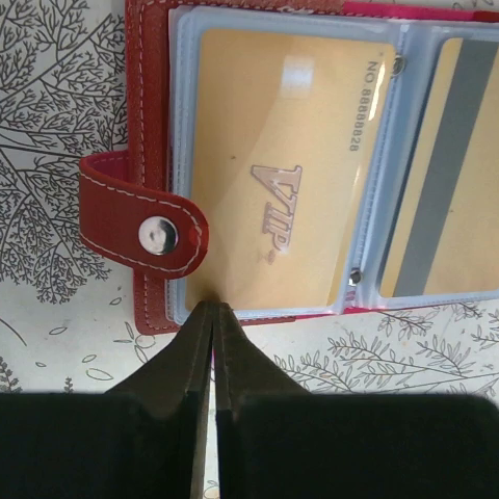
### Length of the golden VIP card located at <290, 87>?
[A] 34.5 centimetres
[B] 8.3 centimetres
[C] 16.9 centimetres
B

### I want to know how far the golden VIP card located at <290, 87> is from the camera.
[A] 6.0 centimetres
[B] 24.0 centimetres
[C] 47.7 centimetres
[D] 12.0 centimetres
D

